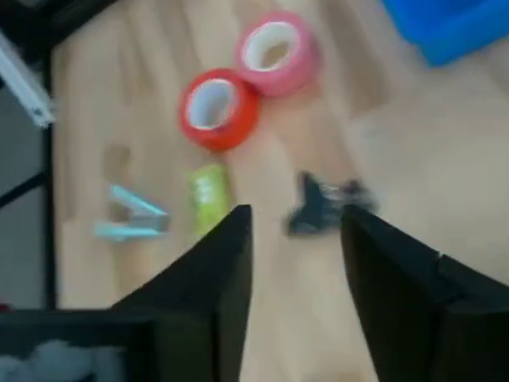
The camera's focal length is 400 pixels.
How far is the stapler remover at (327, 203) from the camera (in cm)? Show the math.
True size ≈ 4.5 cm
Edge pixels: (301, 203), (374, 203)
Apparent size = 374 − 301 = 73 px
Distance from the camera = focal length × true size / apparent size = 400 × 4.5 / 73 = 24.7 cm
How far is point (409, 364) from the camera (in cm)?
6.9
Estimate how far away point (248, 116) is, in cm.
29.8
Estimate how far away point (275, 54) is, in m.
0.308
